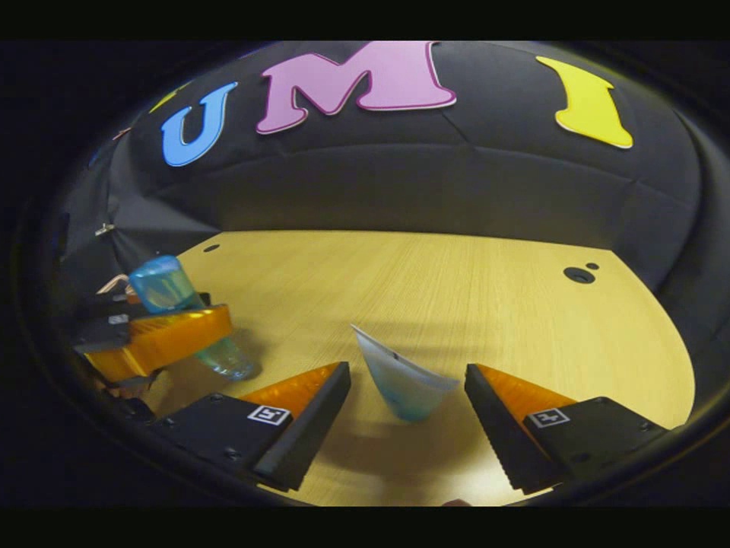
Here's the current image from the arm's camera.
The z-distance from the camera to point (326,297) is 29.1 centimetres.
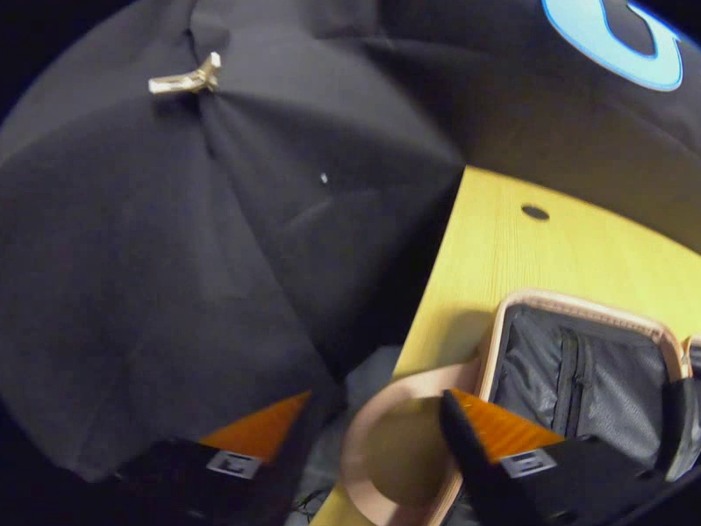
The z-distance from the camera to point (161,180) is 26.1 centimetres.
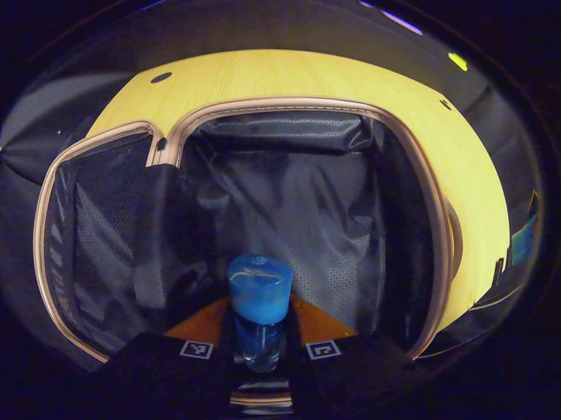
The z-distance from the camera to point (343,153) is 19.6 centimetres.
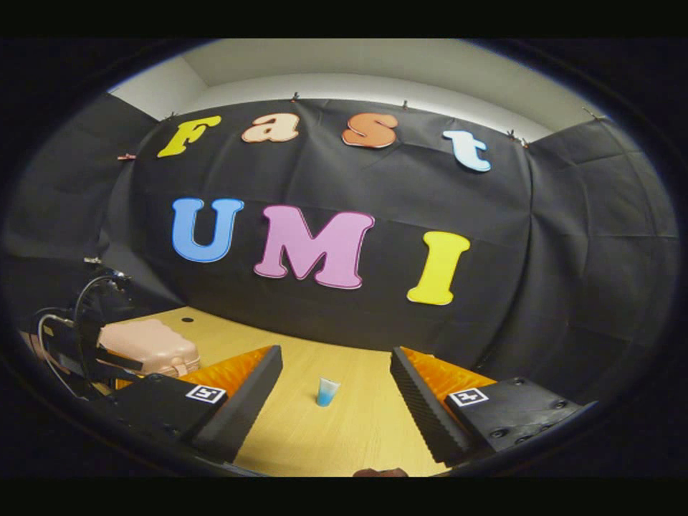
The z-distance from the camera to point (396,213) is 65.7 centimetres.
